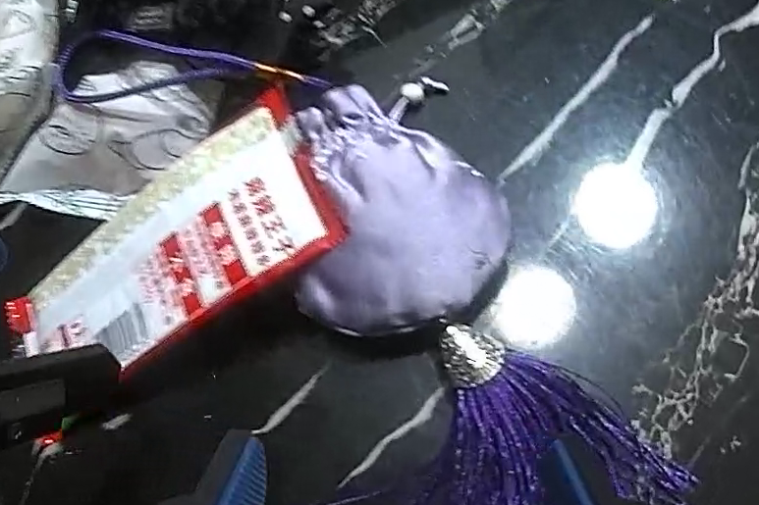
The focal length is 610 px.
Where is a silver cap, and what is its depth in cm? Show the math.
Position in the image: (474, 358)
Edge pixels: (440, 356), (505, 356)
Span in the image = 505 - 440 = 65 px
Actual span ~ 1.8 cm
Distance from the camera = focal length * actual span / span in the image = 610 * 1.8 / 65 = 16.9 cm
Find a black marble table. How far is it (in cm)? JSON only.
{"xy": [752, 196], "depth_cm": 17.7}
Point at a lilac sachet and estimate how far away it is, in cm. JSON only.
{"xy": [399, 245], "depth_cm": 15.2}
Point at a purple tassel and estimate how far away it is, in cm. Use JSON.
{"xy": [507, 471], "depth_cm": 15.6}
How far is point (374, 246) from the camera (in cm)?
15.3
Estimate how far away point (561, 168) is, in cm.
18.7
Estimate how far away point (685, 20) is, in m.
0.205
